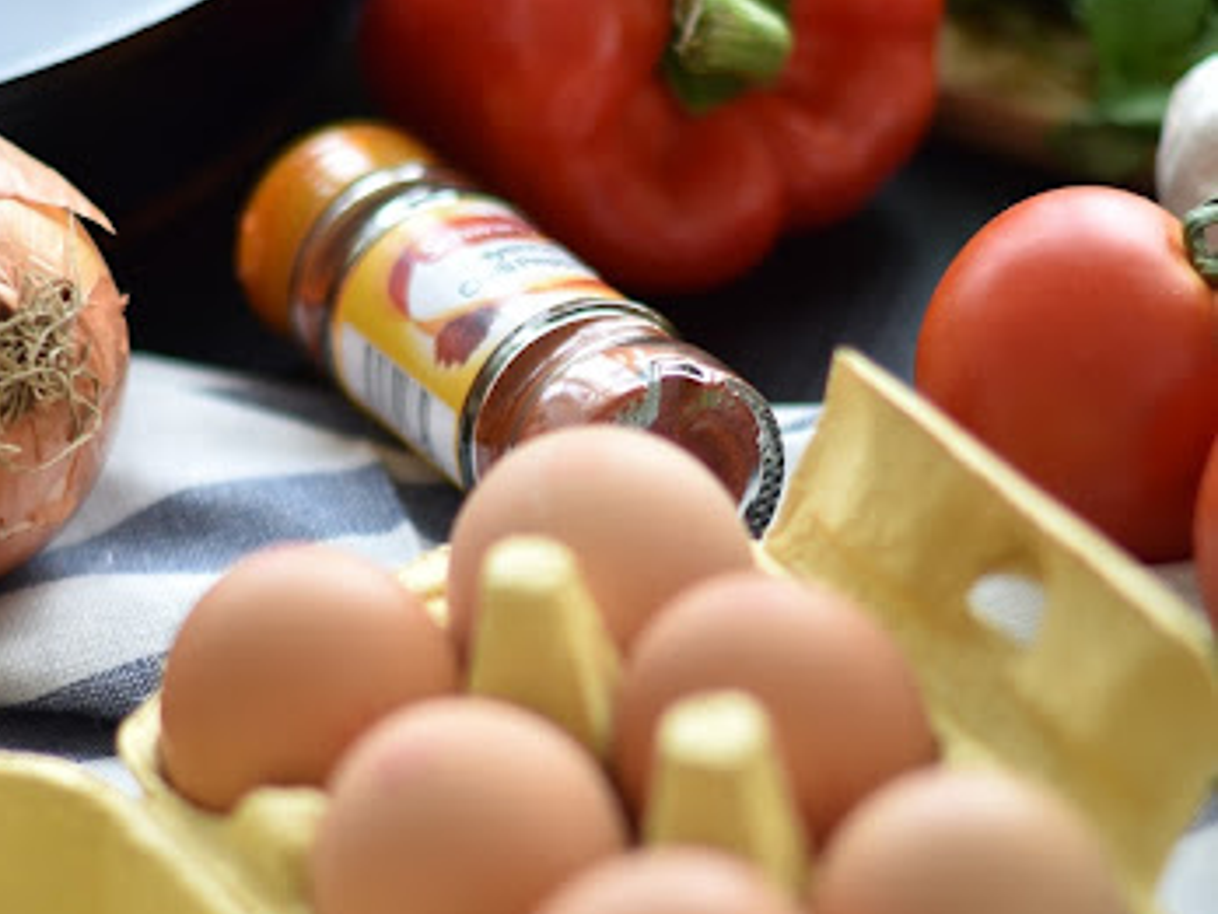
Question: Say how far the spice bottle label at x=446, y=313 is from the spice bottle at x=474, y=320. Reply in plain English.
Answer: The distance of the spice bottle label at x=446, y=313 from the spice bottle at x=474, y=320 is about 0.6 cm.

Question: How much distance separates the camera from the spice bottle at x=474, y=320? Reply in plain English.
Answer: The picture puts the spice bottle at x=474, y=320 at a depth of 56.5 cm.

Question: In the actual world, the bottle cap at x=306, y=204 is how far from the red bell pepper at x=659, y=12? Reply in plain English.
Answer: The real-world distance between the bottle cap at x=306, y=204 and the red bell pepper at x=659, y=12 is approximately 7.7 cm.

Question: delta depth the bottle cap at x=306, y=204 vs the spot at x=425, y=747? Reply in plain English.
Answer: The additional distance from the camera to the bottle cap at x=306, y=204, beyond the spot at x=425, y=747, is 16.1 cm.

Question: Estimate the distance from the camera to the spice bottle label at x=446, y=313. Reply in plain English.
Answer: The spice bottle label at x=446, y=313 has a depth from the camera of 56.9 cm.

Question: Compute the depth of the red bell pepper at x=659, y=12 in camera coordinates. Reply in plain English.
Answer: The distance between the lens and the red bell pepper at x=659, y=12 is 63.5 cm.

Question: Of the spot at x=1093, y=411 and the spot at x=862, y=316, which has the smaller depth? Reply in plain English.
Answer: Of the spot at x=1093, y=411 and the spot at x=862, y=316, the camera is closer to the spot at x=1093, y=411.

